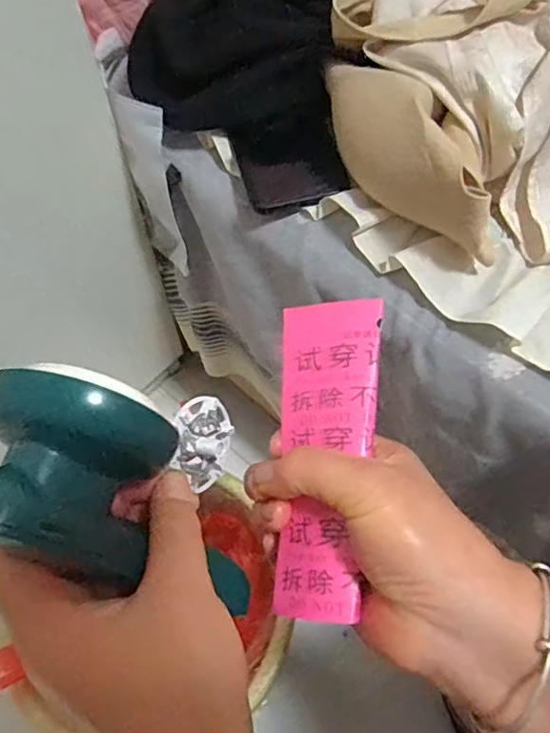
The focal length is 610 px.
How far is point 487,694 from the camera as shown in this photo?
0.229 meters

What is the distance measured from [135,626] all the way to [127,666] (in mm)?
13

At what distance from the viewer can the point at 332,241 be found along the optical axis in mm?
452

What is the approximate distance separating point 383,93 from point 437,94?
0.117ft

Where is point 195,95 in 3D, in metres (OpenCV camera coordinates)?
(-0.062, -0.214, 0.480)

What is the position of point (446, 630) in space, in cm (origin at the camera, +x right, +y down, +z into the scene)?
(6.6, 10.1, 23.3)

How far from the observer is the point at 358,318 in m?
0.289

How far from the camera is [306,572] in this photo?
265mm

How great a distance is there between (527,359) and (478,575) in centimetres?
20.9

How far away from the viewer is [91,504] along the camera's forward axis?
23.1cm

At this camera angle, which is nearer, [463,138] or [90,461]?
[90,461]

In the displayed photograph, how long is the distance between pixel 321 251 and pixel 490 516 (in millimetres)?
255

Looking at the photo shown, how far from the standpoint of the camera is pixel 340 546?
259mm

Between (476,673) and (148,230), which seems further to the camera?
(148,230)

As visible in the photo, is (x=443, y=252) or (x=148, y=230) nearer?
(x=443, y=252)

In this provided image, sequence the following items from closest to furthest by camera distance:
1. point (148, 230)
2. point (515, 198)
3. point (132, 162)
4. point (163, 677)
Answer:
point (163, 677)
point (515, 198)
point (132, 162)
point (148, 230)

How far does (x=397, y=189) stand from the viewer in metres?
0.406

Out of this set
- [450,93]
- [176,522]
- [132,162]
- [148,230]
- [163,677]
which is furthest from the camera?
[148,230]

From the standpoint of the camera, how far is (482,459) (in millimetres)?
458

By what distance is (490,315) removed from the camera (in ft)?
1.304

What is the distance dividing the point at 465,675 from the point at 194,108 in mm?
431

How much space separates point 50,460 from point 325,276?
285 millimetres

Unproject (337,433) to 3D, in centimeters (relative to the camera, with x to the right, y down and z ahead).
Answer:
(2.9, 3.0, 27.4)
